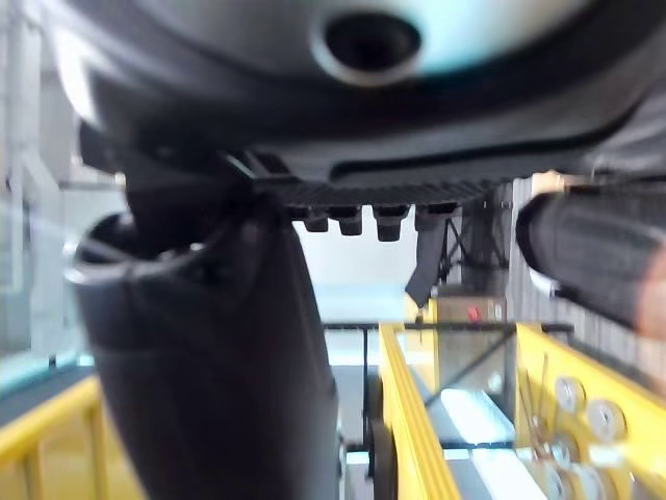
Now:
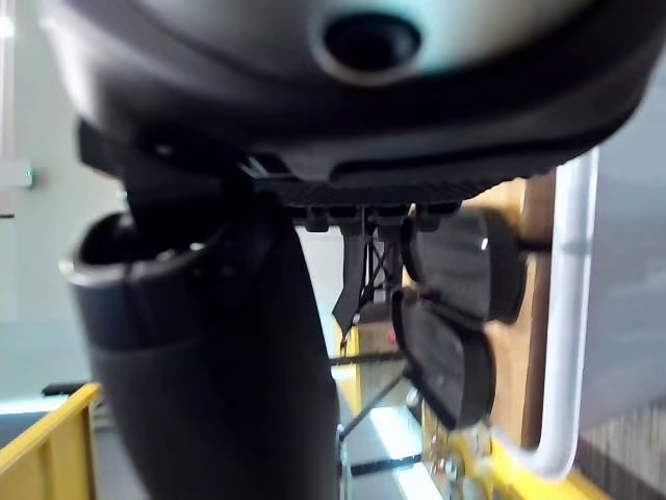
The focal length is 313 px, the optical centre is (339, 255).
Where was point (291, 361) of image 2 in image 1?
on the gripper
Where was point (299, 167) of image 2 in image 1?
on the gripper
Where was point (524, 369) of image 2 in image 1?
out of view
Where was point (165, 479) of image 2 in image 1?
on the gripper
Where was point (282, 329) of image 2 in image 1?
on the gripper
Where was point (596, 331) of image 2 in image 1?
out of view
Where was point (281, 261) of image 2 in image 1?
on the gripper
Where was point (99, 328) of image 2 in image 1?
on the gripper
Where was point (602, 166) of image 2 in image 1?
out of view
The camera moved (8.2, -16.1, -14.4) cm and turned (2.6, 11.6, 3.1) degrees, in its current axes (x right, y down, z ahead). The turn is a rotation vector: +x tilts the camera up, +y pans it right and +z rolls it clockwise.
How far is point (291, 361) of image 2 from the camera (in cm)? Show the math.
Match in image 1: it moves with the camera, so can't triangulate
Depth ≈ 7.0 cm
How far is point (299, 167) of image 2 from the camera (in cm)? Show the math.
Match in image 1: it moves with the camera, so can't triangulate
Depth ≈ 5.8 cm
